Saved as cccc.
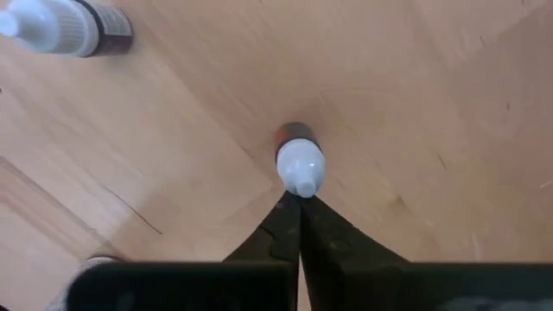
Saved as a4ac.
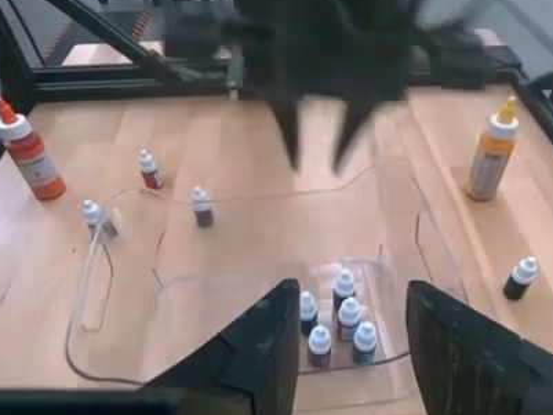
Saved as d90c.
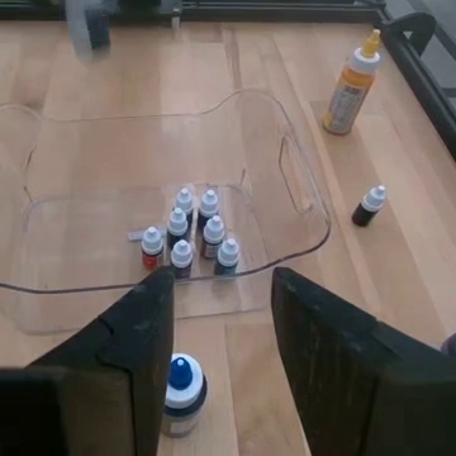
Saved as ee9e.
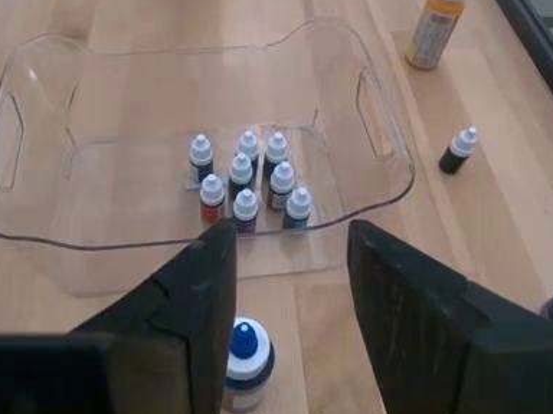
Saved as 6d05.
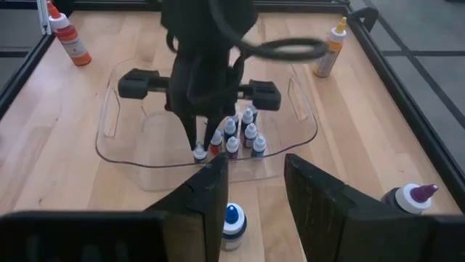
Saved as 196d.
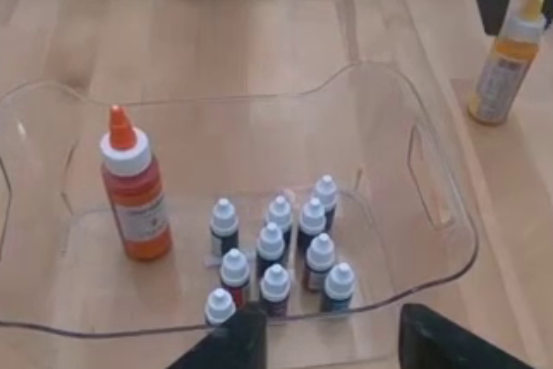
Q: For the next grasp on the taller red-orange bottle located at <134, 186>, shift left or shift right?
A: left
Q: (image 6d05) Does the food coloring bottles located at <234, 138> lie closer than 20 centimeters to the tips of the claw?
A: No.
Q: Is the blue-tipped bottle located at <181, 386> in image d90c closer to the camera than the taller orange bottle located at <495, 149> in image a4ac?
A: Yes.
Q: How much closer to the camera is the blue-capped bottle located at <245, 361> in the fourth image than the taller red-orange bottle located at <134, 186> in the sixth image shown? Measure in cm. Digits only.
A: 9.8
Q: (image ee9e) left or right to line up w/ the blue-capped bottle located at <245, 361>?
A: left
